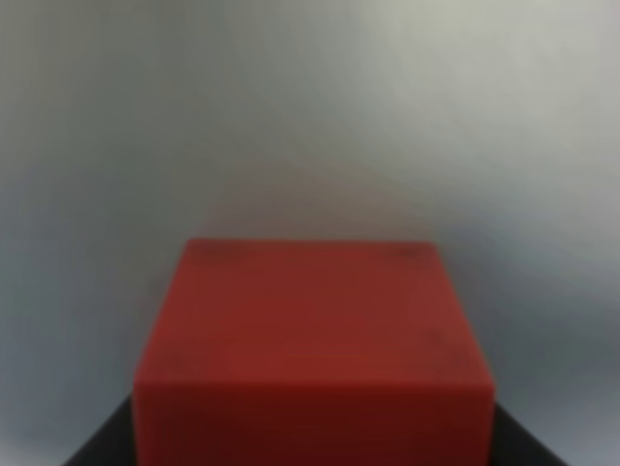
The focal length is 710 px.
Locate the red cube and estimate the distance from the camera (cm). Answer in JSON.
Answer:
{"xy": [312, 375], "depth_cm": 8.7}

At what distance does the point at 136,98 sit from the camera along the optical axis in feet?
0.36

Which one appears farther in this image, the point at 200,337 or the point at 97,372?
the point at 97,372

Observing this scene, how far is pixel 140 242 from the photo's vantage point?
0.12 meters

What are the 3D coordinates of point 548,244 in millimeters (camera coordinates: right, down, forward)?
(41, 2, 124)

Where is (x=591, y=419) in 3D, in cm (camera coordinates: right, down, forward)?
(5.3, 3.5, 13.7)

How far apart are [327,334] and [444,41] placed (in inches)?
1.90

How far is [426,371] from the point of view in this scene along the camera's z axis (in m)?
0.09

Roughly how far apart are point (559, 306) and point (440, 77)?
48 mm

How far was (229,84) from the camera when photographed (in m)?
0.11

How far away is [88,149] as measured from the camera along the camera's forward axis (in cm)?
11.3

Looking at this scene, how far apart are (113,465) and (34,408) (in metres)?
0.05

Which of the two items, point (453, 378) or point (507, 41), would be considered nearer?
point (453, 378)

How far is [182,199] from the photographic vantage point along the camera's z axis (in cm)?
11.7

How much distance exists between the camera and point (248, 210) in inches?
4.67

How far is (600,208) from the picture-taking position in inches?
4.80

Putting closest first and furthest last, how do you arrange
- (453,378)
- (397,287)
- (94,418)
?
1. (453,378)
2. (397,287)
3. (94,418)
